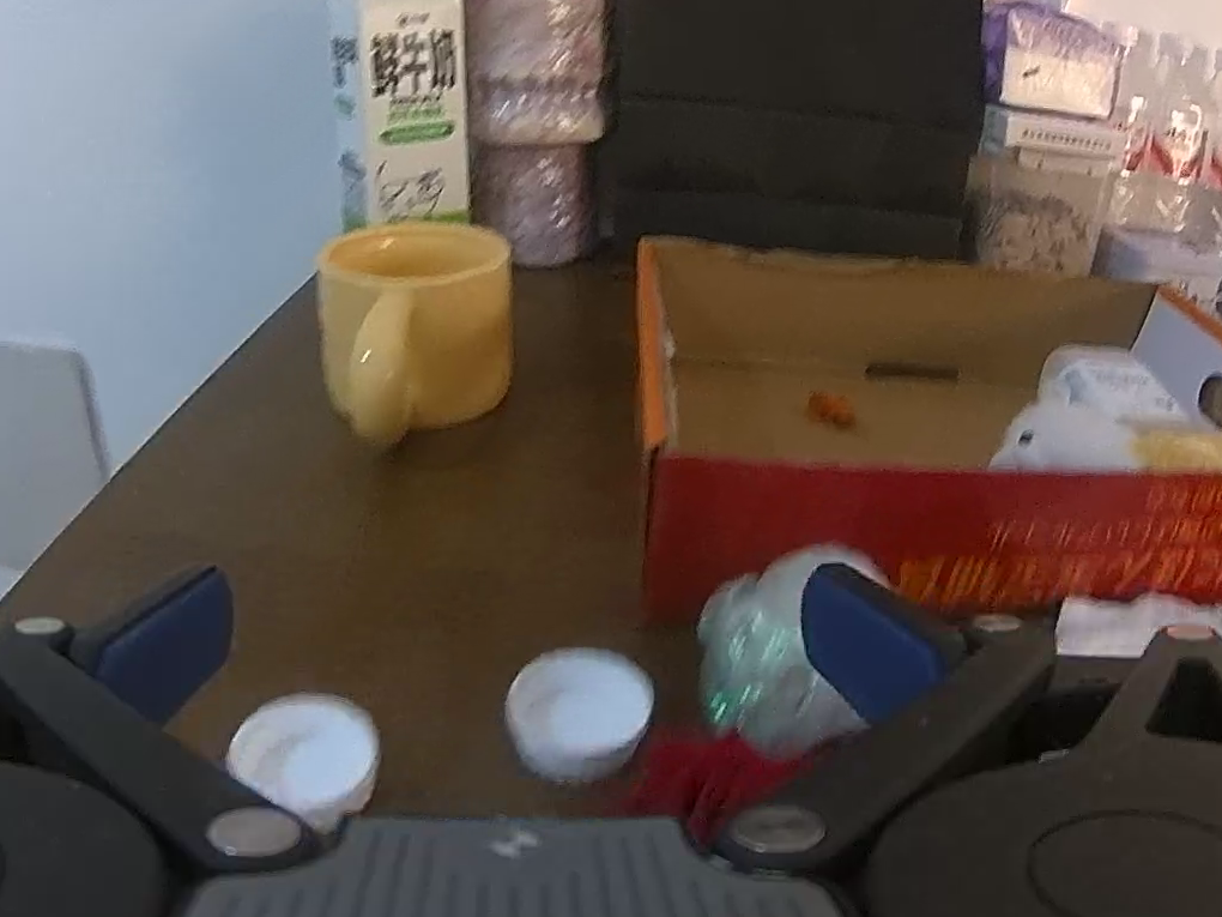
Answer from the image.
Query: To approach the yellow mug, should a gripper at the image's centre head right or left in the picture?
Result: left
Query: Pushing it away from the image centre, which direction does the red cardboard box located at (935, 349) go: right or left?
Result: right
